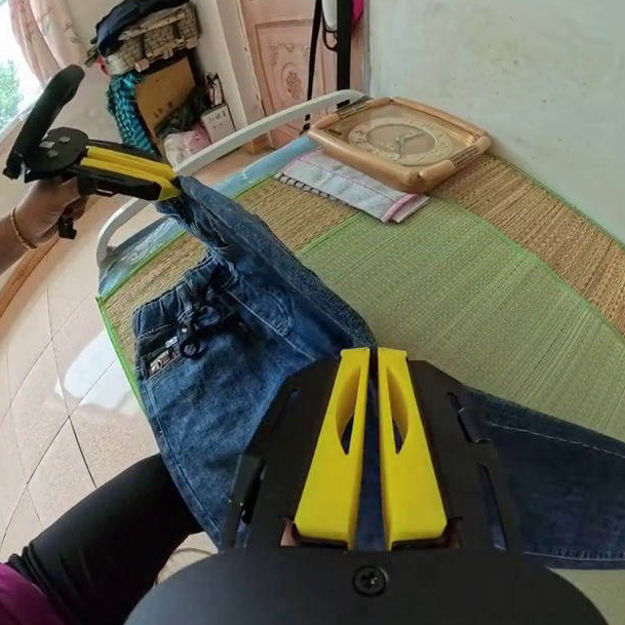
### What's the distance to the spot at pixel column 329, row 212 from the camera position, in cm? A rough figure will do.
59 centimetres

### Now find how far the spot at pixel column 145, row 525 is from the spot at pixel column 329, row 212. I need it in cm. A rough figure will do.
65 centimetres

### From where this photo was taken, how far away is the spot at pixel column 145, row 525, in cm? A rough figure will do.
33 centimetres

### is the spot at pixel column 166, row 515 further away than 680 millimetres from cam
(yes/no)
no

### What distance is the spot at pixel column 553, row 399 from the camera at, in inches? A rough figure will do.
13 inches

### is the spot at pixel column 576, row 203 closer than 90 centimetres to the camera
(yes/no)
yes

